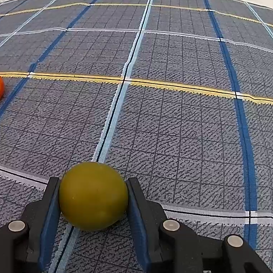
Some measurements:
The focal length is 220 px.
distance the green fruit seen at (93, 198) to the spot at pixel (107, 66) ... 15 cm
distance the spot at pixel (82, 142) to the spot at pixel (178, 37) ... 18 cm
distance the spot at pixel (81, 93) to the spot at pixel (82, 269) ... 14 cm
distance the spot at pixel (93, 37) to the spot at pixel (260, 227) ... 26 cm
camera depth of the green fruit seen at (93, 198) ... 10 cm
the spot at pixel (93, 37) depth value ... 25 cm
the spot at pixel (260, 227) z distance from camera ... 11 cm
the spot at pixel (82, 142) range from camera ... 15 cm
